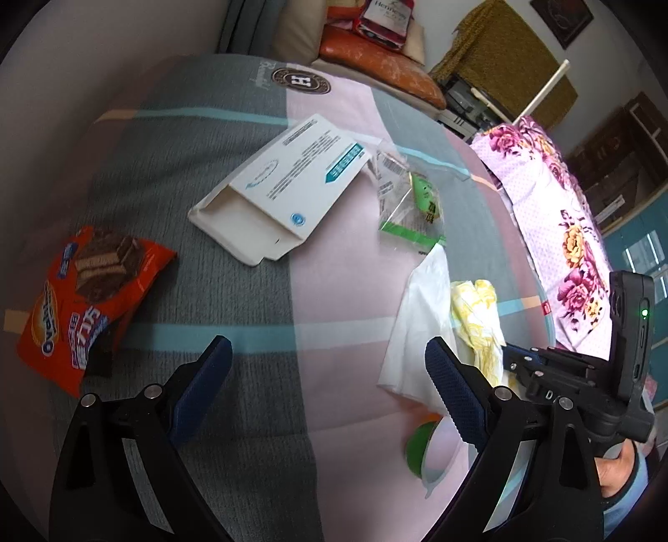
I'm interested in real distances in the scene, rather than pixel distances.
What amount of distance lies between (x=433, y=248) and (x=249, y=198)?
14.7 cm

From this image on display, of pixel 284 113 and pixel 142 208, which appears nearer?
pixel 142 208

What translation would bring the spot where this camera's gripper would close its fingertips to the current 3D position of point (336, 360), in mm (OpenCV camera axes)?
(6, 18, 16)

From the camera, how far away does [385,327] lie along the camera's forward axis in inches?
6.66

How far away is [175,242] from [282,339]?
0.286 feet

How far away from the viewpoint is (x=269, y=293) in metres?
0.148

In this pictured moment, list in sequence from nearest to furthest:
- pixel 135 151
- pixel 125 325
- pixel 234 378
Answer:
pixel 125 325
pixel 234 378
pixel 135 151

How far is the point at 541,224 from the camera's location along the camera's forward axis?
1.674 feet

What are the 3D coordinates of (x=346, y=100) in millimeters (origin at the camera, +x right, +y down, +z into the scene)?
(26, -227, 286)

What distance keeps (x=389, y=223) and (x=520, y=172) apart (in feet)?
2.338

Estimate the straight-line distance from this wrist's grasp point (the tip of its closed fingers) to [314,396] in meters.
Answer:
0.036

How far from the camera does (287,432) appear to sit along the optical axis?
0.386 feet

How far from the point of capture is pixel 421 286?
18.7 centimetres

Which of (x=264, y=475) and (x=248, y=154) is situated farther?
(x=248, y=154)

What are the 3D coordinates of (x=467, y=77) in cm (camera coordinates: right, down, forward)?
(93.9, -129.7, 114.3)

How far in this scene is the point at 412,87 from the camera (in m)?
0.843

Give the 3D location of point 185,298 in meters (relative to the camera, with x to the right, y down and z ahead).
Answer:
(-0.079, 0.015, 0.127)

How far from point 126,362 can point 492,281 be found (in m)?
0.328

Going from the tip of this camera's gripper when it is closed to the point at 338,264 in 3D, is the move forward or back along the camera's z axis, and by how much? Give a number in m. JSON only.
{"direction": "forward", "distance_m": 0.045}

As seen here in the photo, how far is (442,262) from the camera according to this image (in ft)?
0.650

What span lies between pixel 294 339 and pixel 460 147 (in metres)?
0.437

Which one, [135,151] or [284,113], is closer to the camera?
[135,151]

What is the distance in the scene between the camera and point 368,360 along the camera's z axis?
15.4 cm

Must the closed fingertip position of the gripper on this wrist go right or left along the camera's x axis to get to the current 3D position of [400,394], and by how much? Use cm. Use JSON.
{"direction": "right", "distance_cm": 4.9}

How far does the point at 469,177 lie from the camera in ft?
1.080

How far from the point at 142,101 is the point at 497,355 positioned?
16.30 inches

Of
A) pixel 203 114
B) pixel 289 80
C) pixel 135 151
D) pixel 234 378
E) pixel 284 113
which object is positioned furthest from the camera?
pixel 289 80
